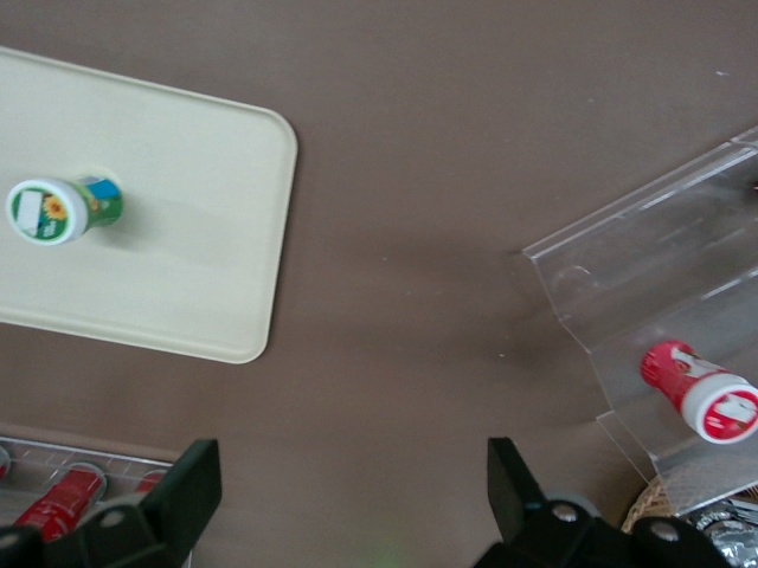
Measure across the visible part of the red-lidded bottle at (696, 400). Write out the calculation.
Actual size ~ 5.2 cm
Edge pixels: (684, 420), (717, 366)
Apparent size = sqrt((717 - 684)**2 + (420 - 366)**2) = 63 px
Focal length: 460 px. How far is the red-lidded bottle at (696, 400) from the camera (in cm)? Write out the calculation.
Depth = focal length * actual size / apparent size = 460 * 5.2 / 63 = 38.0 cm
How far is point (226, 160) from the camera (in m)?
0.441
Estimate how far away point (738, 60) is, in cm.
42.8
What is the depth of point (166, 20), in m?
0.403
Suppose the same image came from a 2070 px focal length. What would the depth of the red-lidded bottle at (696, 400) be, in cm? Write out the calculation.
Depth = focal length * actual size / apparent size = 2070 * 5.2 / 63 = 170.9 cm
